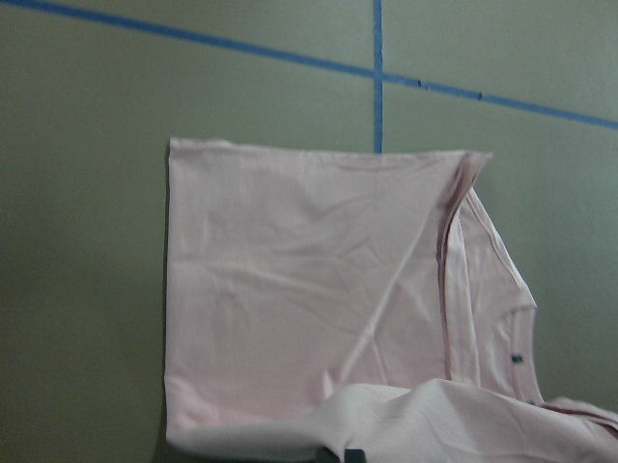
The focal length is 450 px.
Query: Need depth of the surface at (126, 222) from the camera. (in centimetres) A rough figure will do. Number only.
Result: 38
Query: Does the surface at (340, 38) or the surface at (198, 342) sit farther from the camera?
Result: surface at (340, 38)
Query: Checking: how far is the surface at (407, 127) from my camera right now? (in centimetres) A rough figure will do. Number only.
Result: 48
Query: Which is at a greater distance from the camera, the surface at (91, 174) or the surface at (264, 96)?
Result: surface at (264, 96)
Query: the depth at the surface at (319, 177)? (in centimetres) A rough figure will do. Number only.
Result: 44
